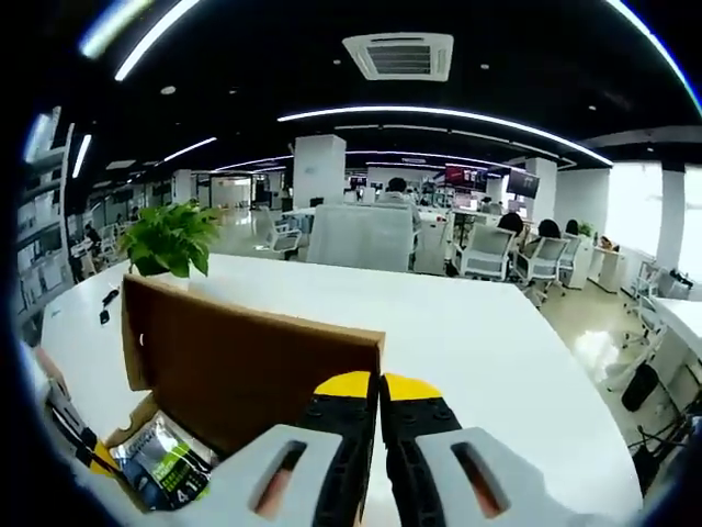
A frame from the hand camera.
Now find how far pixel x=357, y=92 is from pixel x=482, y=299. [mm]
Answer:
3186 mm
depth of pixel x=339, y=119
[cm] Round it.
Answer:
381 cm
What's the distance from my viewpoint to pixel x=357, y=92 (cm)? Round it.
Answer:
254 cm
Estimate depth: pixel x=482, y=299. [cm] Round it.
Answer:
70 cm
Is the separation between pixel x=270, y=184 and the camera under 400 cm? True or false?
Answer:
False
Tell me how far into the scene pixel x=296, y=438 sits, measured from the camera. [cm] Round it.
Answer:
5 cm
